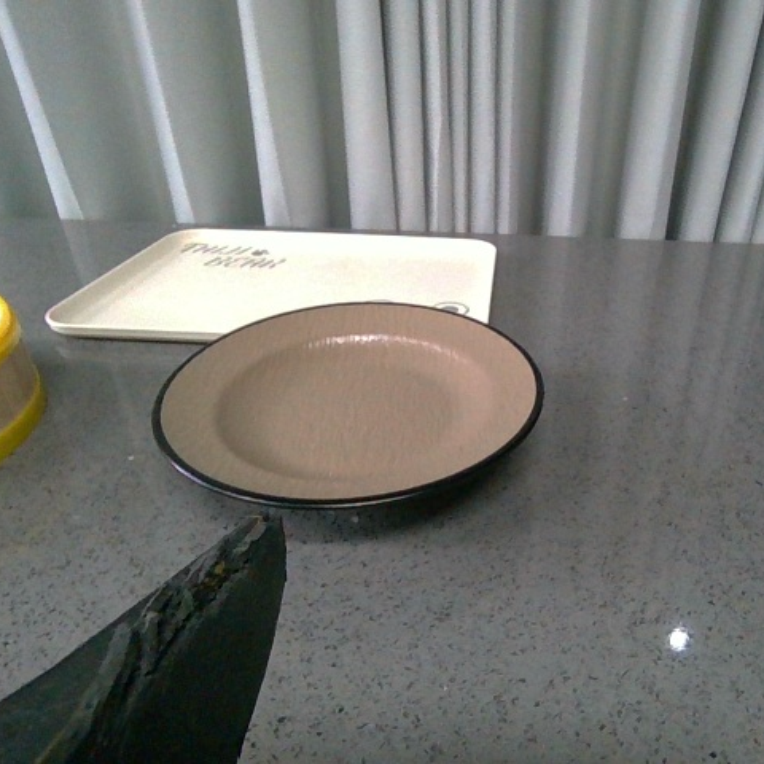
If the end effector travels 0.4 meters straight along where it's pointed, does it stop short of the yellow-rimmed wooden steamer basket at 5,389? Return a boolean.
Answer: false
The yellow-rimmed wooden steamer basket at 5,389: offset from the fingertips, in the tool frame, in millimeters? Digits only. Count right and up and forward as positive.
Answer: -296, -121, 253
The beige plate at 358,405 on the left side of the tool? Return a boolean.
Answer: true
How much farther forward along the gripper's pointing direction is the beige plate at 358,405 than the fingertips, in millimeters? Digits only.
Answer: 264
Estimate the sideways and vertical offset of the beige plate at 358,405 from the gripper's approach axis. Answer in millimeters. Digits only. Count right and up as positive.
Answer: -84, -138
